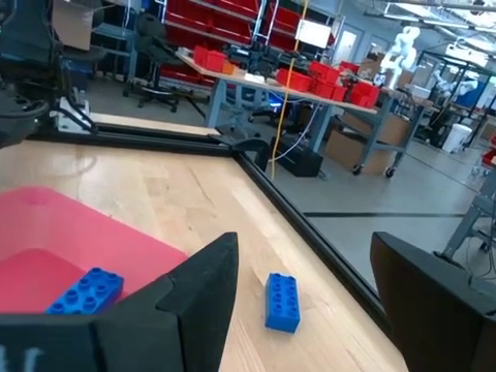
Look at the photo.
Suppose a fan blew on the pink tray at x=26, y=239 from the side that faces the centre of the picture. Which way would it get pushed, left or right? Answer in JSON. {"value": "left"}
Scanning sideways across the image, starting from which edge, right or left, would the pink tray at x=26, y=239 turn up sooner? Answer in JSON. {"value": "left"}
